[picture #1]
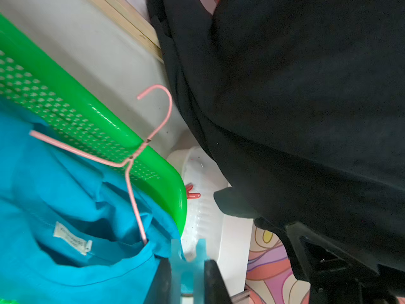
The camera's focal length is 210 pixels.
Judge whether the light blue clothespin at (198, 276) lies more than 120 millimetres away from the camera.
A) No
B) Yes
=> A
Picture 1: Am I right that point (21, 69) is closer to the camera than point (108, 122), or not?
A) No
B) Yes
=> B
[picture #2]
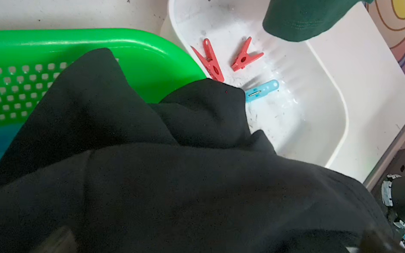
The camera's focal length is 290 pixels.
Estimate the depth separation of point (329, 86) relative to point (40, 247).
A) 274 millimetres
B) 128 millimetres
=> A
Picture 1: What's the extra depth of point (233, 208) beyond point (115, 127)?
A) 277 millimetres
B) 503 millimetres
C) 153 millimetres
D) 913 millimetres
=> C
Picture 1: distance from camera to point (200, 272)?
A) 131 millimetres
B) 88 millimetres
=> B
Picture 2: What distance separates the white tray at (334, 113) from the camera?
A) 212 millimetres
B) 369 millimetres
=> B
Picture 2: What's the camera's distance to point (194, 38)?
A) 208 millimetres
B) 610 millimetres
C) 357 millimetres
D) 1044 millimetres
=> C
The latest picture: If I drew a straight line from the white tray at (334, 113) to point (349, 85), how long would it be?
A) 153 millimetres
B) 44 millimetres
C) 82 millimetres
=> A
